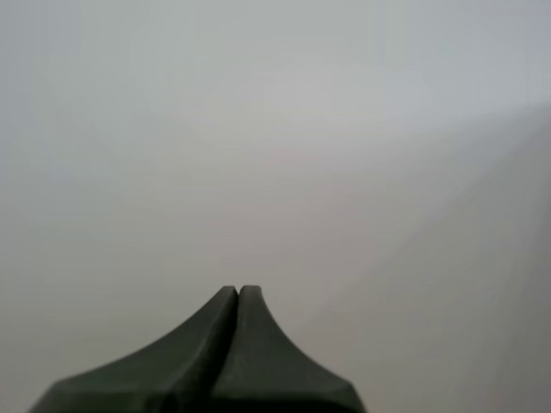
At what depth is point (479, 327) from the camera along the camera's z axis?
0.428 metres

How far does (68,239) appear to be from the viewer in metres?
0.413

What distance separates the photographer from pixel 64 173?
411mm

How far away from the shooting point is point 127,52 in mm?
410

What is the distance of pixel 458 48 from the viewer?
16.65 inches

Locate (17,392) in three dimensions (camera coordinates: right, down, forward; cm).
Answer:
(-32.8, 23.1, 41.9)

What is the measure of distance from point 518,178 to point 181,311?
1.523 feet

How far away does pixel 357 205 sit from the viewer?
1.377 feet

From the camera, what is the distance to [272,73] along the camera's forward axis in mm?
415

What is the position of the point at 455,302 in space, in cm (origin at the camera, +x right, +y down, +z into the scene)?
(22.9, 11.9, 42.6)

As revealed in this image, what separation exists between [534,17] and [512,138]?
16.0 cm

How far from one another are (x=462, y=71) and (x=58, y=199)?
53.6cm

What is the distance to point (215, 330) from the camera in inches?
3.20

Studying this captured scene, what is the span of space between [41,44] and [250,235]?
0.350 m

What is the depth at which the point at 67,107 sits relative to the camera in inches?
16.10

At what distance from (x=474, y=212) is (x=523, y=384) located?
236 mm

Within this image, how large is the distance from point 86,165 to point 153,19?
20.1 centimetres

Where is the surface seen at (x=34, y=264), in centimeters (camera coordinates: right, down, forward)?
(-30.5, 6.9, 41.4)
